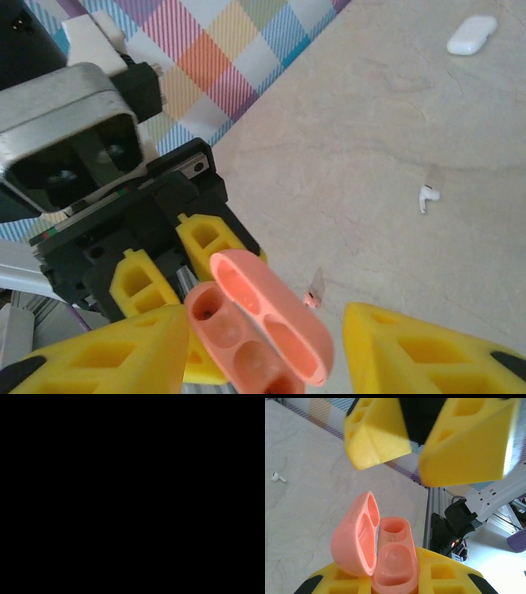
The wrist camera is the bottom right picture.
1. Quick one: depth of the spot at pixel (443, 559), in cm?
7.3 centimetres
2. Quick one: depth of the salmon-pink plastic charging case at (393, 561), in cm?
7.5 centimetres
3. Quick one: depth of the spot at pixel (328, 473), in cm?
48.0 centimetres
